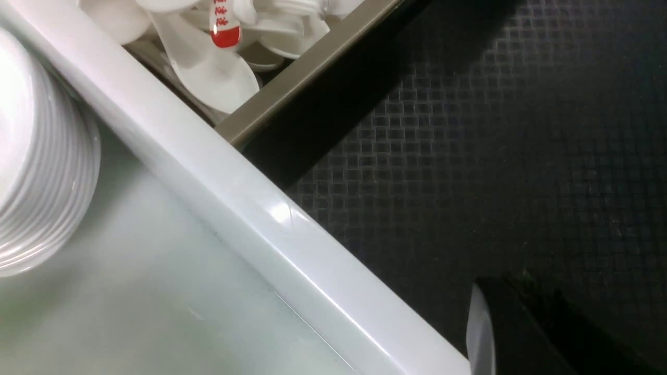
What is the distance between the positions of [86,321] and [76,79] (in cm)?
16.4

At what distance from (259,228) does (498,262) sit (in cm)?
20.3

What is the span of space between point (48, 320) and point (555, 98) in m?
0.39

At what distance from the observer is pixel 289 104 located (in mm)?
262

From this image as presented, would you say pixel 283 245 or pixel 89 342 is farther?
pixel 89 342

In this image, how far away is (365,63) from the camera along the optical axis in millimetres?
368

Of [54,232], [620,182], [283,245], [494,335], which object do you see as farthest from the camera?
[620,182]

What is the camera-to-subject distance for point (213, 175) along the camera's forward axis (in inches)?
7.50

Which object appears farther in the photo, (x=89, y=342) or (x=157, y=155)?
(x=89, y=342)

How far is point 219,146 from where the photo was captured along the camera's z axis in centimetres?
19.4

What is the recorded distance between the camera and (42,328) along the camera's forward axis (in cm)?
30.9

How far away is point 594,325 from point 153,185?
1.005 feet

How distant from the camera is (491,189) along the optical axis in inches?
13.42

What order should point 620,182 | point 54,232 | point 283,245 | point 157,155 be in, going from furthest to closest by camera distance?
point 620,182 > point 54,232 > point 157,155 > point 283,245

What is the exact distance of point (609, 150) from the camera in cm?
35.0

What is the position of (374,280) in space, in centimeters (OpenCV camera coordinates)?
(1.5, 3.3, 17.9)

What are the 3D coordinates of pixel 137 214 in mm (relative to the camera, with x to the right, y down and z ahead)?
(-139, 15, 332)

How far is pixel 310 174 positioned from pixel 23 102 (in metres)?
0.18

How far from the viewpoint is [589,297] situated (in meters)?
0.32

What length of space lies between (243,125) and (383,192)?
128 millimetres

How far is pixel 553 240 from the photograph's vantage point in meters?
0.33

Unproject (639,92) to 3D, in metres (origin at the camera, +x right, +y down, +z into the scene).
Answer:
(0.235, -0.078, 0.364)

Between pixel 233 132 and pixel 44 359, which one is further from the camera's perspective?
pixel 44 359
